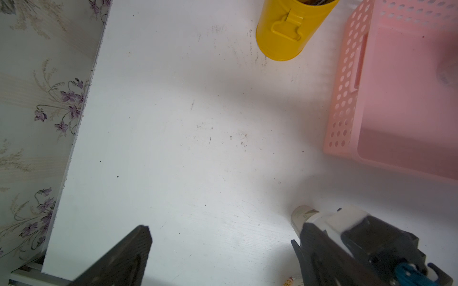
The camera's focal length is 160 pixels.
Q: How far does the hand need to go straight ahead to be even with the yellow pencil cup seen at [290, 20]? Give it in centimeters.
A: 16.9
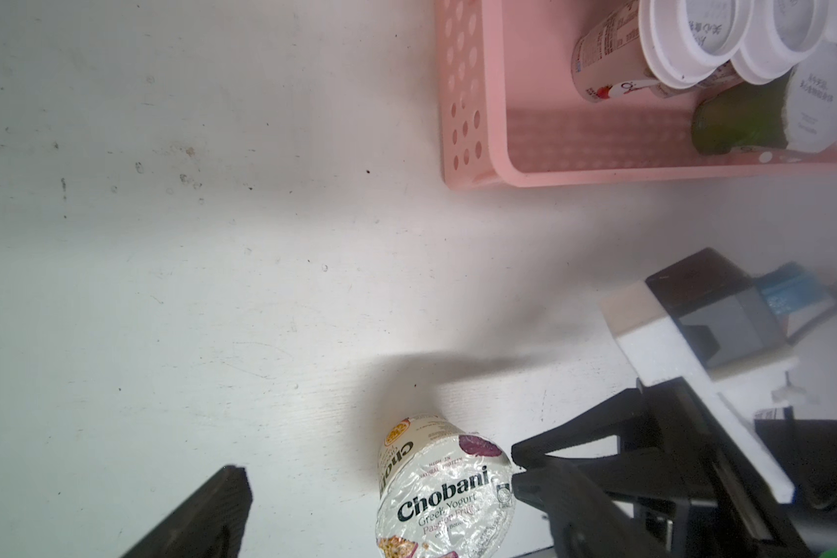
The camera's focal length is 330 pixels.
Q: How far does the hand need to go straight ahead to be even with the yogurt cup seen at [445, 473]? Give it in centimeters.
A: 6.1
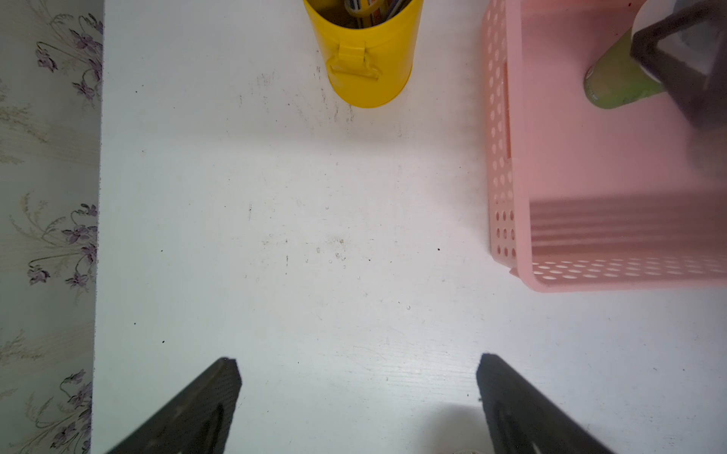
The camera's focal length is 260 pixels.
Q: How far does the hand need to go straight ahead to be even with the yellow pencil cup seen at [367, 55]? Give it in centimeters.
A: 14.8
